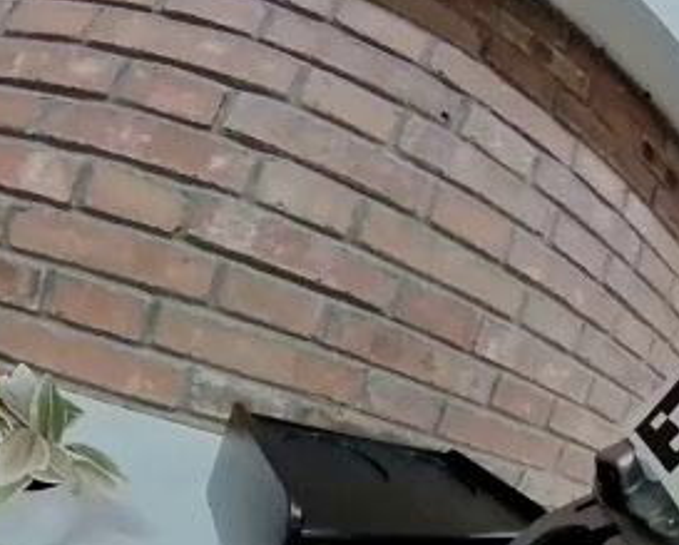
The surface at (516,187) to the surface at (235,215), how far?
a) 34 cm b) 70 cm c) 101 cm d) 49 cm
a
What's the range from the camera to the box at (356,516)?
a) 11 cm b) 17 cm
b
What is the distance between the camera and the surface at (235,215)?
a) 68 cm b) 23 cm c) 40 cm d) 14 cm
c
